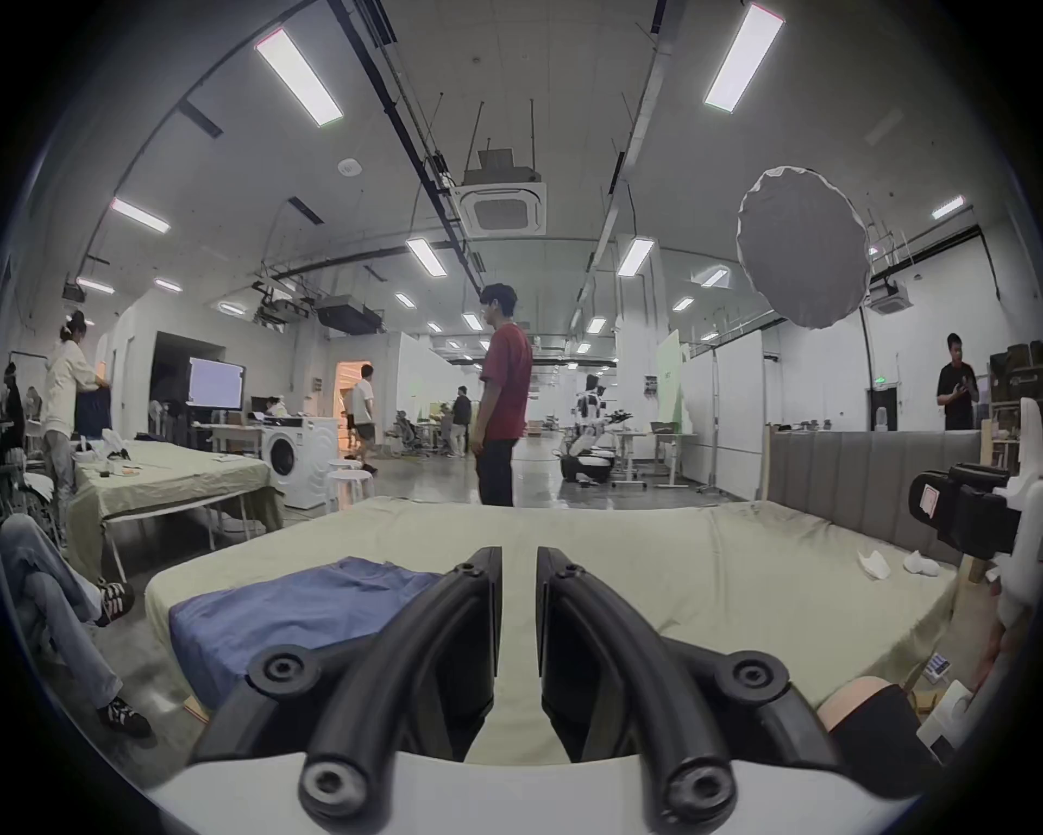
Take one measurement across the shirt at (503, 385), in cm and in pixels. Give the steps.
Real size ≈ 66.6 cm
Endpoints: (498, 439), (511, 322)
Size in the image = sqrt((511 - 498)^2 + (439 - 322)^2) = 118 px
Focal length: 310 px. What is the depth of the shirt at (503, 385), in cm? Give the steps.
Distance = focal length * real size / size in the image = 310 * 66.6 / 118 = 175.0 cm
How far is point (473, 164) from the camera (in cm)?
418.2
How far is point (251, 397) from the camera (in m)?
5.19
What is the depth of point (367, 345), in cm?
724.3
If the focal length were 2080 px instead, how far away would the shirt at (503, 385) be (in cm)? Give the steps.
Distance = focal length * real size / size in the image = 2080 * 66.6 / 118 = 1174.0 cm
